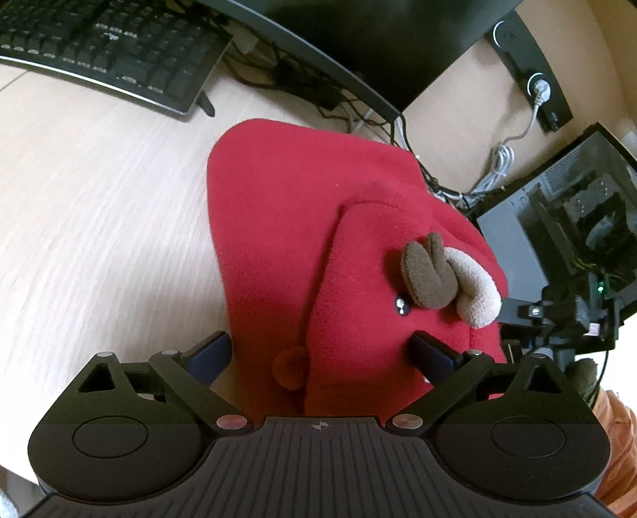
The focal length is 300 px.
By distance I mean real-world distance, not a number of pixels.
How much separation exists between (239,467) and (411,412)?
4.2 centimetres

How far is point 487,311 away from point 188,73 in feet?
0.945

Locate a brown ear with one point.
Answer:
(428,275)

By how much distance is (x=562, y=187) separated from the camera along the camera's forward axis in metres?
0.414

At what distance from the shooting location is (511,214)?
0.506 meters

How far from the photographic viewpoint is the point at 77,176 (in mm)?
135

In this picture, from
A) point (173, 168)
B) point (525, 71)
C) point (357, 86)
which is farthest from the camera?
point (525, 71)

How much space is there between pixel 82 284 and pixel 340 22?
291 millimetres

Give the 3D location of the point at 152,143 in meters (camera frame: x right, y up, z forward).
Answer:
(-0.131, 0.092, 0.188)

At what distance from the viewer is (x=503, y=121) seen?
468 mm

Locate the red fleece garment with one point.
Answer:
[303,223]

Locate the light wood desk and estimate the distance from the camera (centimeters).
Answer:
(88, 207), 13.5 centimeters

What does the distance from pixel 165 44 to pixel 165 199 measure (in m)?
0.160

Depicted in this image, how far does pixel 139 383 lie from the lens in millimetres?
76

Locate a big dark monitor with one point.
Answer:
(358, 44)

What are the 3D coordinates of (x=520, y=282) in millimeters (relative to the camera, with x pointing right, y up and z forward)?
(356, -35, 445)

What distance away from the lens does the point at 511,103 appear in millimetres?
432

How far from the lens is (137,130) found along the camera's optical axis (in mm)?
182

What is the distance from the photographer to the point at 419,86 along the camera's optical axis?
260mm

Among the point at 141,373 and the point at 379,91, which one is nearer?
the point at 141,373

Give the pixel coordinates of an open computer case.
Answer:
(557,239)

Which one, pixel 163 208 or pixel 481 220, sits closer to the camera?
pixel 163 208

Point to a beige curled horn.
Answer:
[478, 295]
